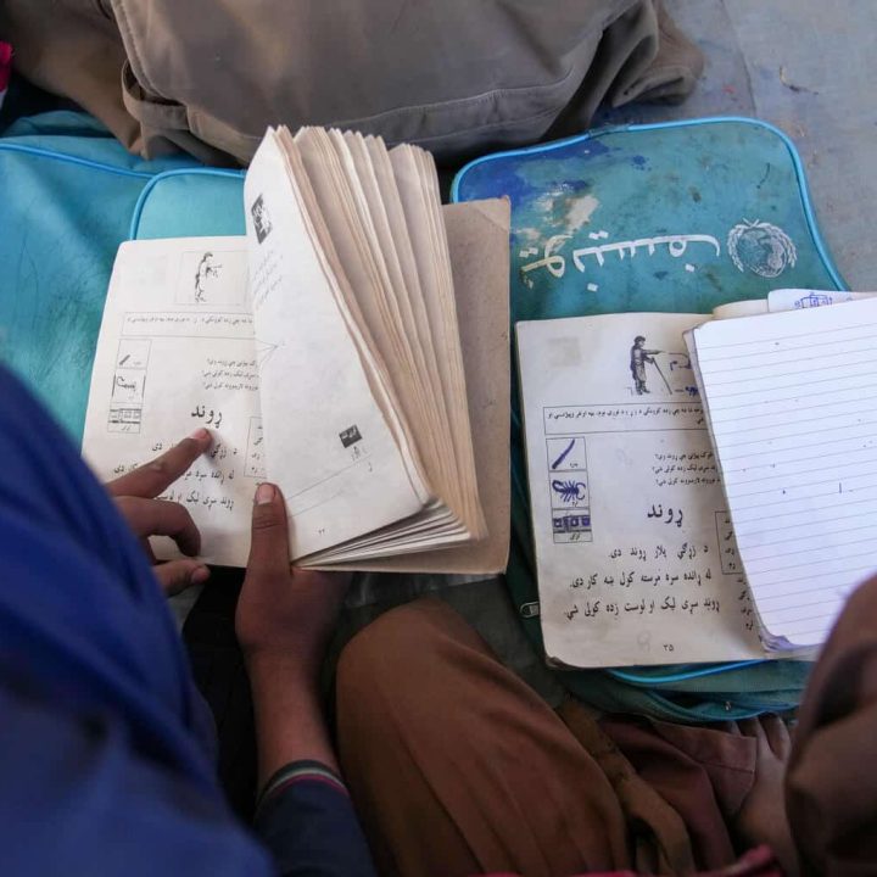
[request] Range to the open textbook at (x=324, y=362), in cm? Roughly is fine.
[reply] 71
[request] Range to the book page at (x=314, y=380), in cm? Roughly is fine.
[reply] 71
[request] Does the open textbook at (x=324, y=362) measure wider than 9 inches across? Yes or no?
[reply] Yes.
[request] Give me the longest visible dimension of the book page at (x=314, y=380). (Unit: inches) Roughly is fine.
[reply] 10
